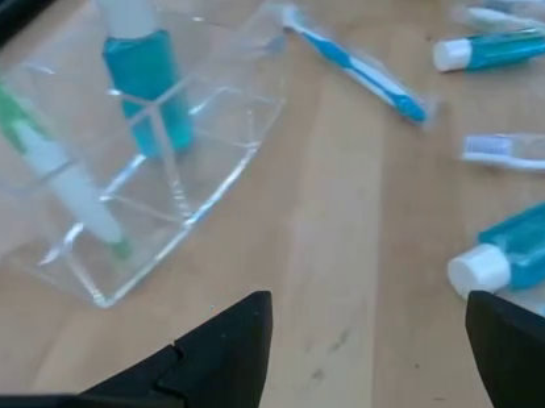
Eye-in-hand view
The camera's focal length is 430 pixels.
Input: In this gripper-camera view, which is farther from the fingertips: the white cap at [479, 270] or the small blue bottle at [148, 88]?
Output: small blue bottle
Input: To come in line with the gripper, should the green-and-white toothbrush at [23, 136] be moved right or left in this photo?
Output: right
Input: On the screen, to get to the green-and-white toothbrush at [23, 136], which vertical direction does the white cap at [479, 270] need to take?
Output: up
